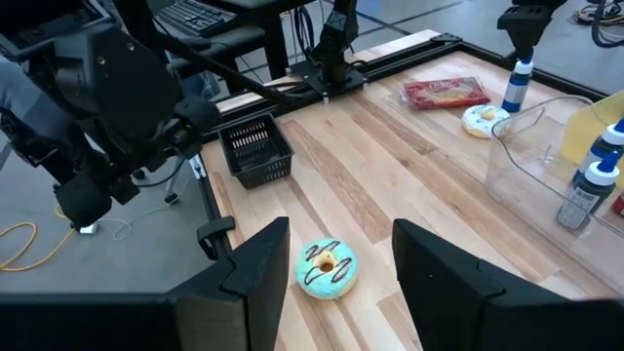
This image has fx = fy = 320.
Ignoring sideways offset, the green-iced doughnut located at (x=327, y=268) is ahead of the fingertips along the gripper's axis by 24.6 centimeters.
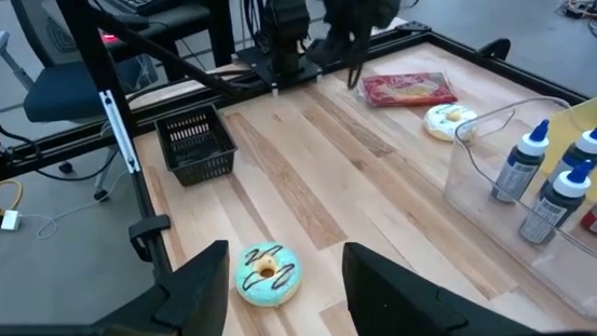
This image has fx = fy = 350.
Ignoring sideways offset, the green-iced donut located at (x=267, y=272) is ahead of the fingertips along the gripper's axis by 26.9 centimeters.
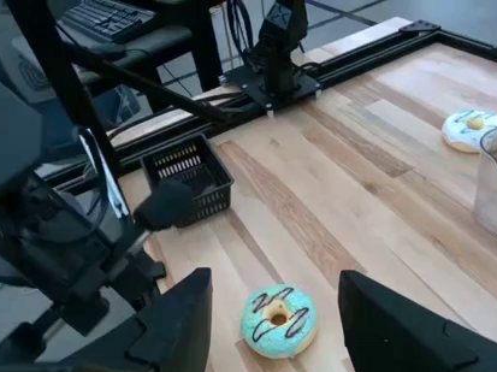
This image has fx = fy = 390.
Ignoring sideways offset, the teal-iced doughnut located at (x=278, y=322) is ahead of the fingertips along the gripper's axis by 25.5 centimeters.
